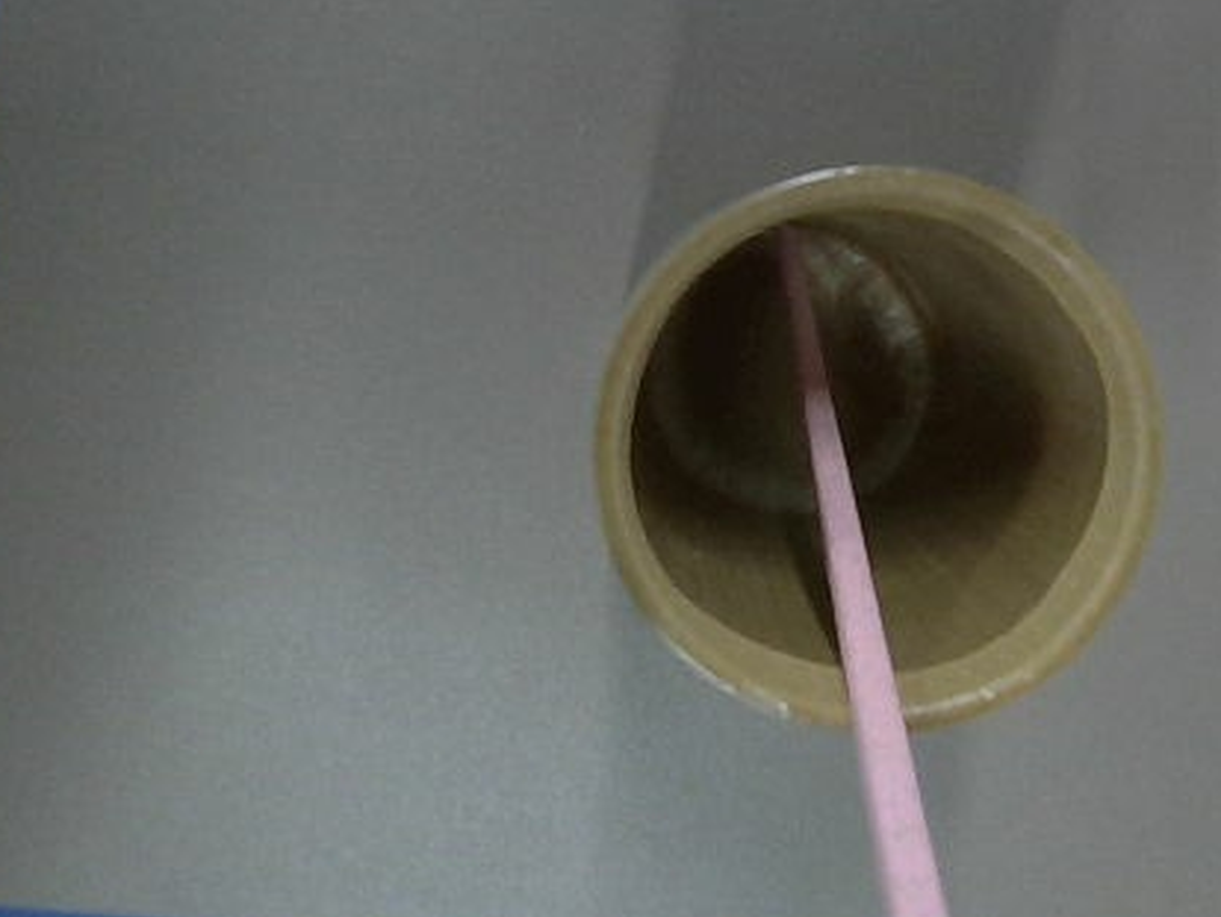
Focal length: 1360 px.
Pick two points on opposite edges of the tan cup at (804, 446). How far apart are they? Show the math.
Real size ≈ 8.2 cm
Opposite edges: (597, 446), (1157, 446)
Apparent size = 1157 - 597 = 560 px
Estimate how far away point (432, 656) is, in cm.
31.3
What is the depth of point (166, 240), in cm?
29.9
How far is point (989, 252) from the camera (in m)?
0.205
